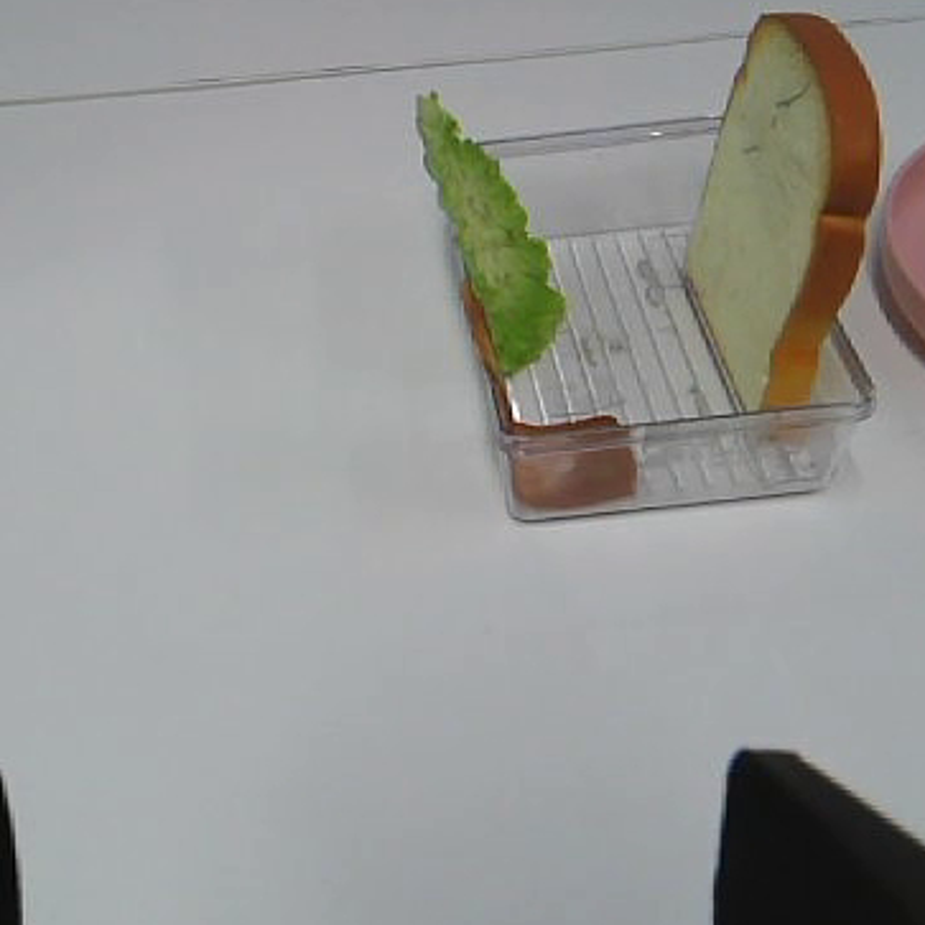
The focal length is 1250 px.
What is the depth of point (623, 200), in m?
0.58
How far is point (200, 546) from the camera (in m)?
0.47
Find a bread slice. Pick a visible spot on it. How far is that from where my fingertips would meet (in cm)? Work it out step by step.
Where the fingertips would meet: at (356, 848), depth: about 12.1 cm
Bread slice: at (778, 240), depth: about 45.8 cm
Ahead = object depth - fingertip depth = 45.8 - 12.1 = 33.7 cm
Right of the fingertips: about 15.3 cm
Down from the fingertips: about -13.2 cm
Distance = sqrt(ahead^2 + right^2 + down^2) = sqrt(33.7^2 + 15.3^2 + (-13.2)^2) = 39.3 cm
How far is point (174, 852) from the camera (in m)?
0.39
